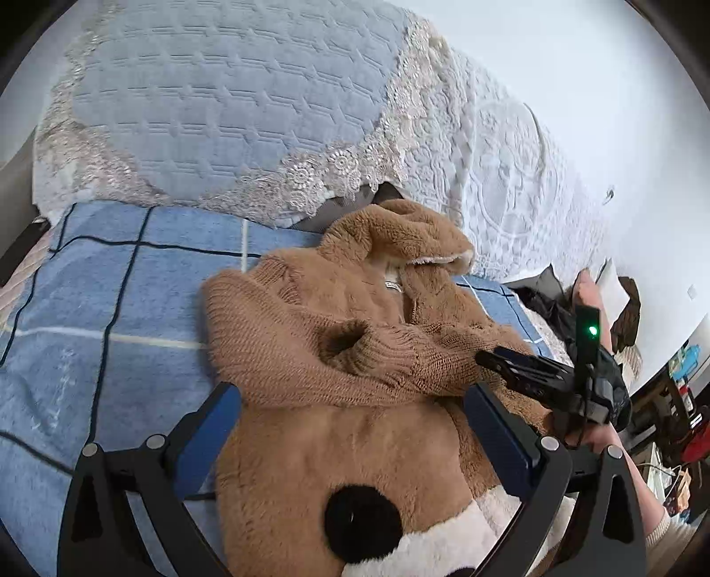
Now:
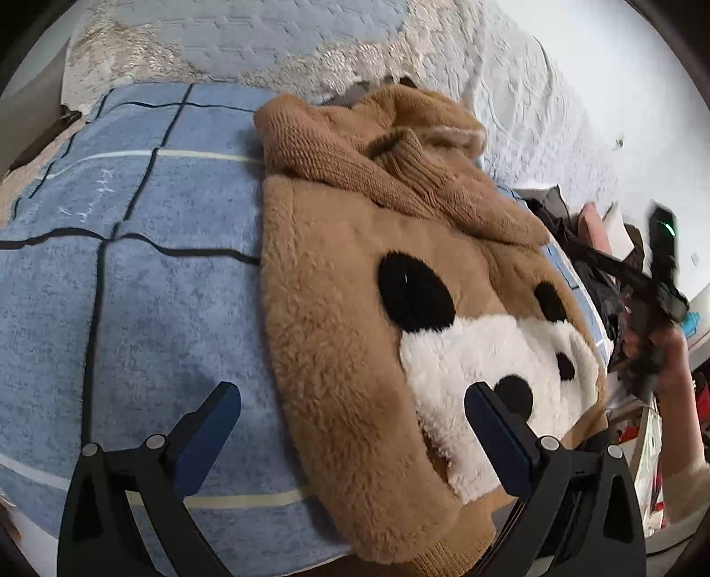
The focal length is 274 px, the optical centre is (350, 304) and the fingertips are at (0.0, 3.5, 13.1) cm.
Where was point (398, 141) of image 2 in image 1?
[358, 337]
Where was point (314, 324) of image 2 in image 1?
out of view
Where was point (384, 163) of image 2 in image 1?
[344, 365]
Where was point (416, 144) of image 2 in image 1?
[380, 335]
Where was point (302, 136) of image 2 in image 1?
[245, 354]
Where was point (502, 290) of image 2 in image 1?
[472, 461]
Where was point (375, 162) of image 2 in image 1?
[333, 366]
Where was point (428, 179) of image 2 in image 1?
[396, 370]
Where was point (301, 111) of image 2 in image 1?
[246, 303]
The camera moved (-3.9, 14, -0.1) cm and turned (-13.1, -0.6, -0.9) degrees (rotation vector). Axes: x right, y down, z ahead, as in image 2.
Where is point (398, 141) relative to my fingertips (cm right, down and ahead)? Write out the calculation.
In image 1: (358, 337)
Lens distortion: too large to triangulate
Depth ≈ 24.2 cm
Right of the camera ≈ 4.9 cm
Down from the camera ≈ -16.6 cm
Offset = (right, down, depth) - fingertips = (4.9, -16.6, 24.2) - (0.0, 3.5, 13.1) = (4.9, -20.1, 11.1) cm
Would the fingertips close on that exact spot? no
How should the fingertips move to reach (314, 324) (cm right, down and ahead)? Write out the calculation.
In image 1: out of view, so can't triangulate
Depth ≈ 14.4 cm
Right of the camera = (x - centre x) · depth / focal length = (314 - 350) · 14.4 / 274 = -1.9 cm
Down from the camera = (y - centre y) · depth / focal length = (324 - 304) · 14.4 / 274 = 1.1 cm
Offset = (right, down, depth) - fingertips = (-1.9, 1.1, 14.4) - (0.0, 3.5, 13.1) = (-1.9, -2.4, 1.3) cm
Would the fingertips close on that exact spot? no
